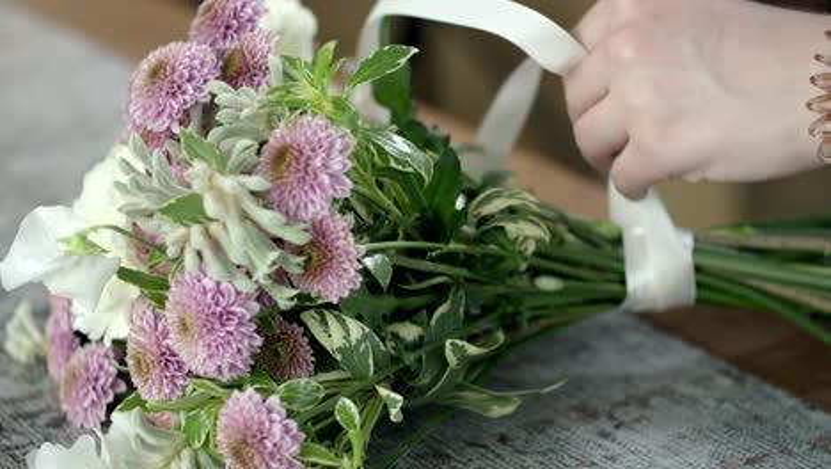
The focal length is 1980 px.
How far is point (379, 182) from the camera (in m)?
0.846
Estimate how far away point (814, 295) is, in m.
0.963
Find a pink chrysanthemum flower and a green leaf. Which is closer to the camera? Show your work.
Pink chrysanthemum flower: pixel (212, 325), depth ≈ 76.5 cm
Green leaf: pixel (441, 334), depth ≈ 85.4 cm
Depths: 76.5 < 85.4
Closer to the camera: pink chrysanthemum flower
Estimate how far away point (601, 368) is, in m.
0.985
